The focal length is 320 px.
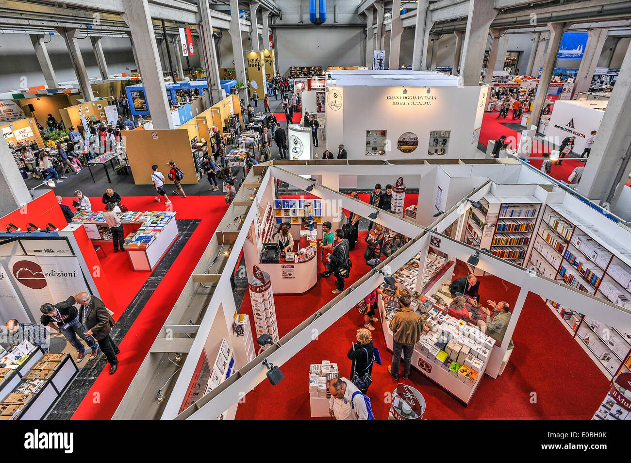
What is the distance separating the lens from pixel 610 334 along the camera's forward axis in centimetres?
486

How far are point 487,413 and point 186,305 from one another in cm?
423

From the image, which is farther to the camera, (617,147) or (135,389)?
(617,147)

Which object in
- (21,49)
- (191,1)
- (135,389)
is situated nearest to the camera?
(135,389)

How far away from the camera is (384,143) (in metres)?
11.2

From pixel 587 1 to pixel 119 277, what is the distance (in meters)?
14.2

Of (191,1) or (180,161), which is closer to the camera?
(180,161)

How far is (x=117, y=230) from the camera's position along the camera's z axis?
7949 mm

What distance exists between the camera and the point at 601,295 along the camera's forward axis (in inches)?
204

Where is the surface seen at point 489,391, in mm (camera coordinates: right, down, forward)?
(2522, 2332, 4715)

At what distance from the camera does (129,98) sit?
20031 mm

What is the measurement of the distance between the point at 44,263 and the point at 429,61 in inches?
1545

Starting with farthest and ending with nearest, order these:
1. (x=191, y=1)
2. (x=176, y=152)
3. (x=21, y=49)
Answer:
(x=21, y=49) → (x=191, y=1) → (x=176, y=152)

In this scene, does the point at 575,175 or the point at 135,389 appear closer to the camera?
the point at 135,389

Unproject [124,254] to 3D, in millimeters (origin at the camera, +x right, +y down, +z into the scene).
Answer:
(-4777, 566, 8133)

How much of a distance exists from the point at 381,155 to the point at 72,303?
9561mm

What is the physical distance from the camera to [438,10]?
16.1 m

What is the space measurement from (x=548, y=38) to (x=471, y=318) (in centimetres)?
2738

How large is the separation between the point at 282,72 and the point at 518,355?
1459 inches

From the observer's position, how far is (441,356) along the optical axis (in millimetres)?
4562

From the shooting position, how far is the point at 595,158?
287 inches

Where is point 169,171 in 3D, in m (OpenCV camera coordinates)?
(-5.30, -2.17, 11.74)

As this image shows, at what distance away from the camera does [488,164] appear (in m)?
7.65
